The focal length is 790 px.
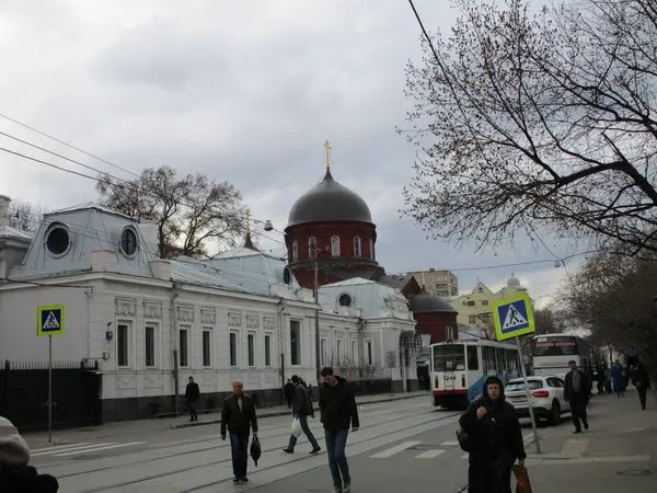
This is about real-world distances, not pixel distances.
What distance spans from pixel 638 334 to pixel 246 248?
28.4 metres

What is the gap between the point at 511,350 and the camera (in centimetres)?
4403

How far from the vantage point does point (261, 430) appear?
25953 mm

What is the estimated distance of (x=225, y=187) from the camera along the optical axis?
2192 inches

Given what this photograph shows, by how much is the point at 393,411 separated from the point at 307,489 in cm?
2362

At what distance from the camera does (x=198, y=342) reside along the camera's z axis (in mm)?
38156

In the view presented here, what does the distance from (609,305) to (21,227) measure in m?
38.3

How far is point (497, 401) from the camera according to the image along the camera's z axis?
26.1ft

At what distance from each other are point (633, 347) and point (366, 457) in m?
56.6

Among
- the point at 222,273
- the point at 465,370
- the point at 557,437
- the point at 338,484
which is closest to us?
the point at 338,484

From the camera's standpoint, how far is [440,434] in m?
22.0

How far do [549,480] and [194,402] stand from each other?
68.1 feet

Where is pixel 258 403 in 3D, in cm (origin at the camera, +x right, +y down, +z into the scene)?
(-371, 839, 4234)

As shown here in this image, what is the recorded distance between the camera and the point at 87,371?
30.5 meters

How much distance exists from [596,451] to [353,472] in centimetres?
551

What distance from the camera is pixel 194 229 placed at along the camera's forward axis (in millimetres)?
55188

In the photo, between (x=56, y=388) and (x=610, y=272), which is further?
(x=610, y=272)

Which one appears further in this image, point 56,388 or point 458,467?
point 56,388

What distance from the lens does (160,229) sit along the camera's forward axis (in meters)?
53.7

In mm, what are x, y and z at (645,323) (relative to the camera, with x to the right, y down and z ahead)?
(19089, 4649, 47750)

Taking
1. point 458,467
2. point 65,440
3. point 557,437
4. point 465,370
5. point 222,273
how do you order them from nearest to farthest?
point 458,467, point 557,437, point 65,440, point 465,370, point 222,273

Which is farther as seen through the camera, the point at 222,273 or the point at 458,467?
the point at 222,273

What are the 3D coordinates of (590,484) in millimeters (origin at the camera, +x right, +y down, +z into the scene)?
(3948, 3585, 11938)
